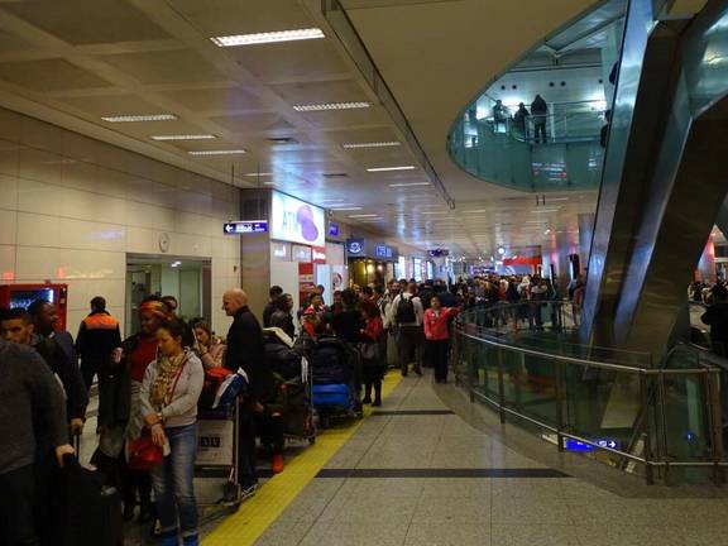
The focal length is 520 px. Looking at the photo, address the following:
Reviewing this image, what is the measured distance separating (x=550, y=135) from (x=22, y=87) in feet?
39.1

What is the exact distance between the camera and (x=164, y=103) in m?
7.11

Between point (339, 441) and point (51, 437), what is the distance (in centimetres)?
324

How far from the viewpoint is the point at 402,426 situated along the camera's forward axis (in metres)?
6.18

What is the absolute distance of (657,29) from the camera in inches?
205

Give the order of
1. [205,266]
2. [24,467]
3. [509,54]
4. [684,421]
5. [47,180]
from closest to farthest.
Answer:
[24,467] → [684,421] → [509,54] → [47,180] → [205,266]

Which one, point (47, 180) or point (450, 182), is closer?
point (47, 180)

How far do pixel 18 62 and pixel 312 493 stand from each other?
5.47 metres

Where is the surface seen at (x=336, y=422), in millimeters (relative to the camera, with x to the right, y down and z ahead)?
(-324, 1859, 6531)

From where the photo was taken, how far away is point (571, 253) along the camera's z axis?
2509cm

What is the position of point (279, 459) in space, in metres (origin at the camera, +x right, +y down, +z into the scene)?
(-0.76, 1.72, 4.89)

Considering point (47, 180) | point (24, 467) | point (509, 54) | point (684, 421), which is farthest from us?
point (47, 180)

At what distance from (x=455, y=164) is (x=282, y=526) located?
873cm

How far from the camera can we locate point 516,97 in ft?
62.6

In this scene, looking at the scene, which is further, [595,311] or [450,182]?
[450,182]

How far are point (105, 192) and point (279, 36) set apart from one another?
5336 millimetres

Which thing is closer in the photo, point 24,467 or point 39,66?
point 24,467

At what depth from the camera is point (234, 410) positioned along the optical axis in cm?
399

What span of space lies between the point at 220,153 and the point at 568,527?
8.65 metres

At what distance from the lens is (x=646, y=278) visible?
24.3 ft

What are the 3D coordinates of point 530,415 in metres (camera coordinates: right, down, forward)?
(1.93, 1.65, 5.92)

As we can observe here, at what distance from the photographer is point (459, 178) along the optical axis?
12.4 m

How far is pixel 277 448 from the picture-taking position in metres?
4.93
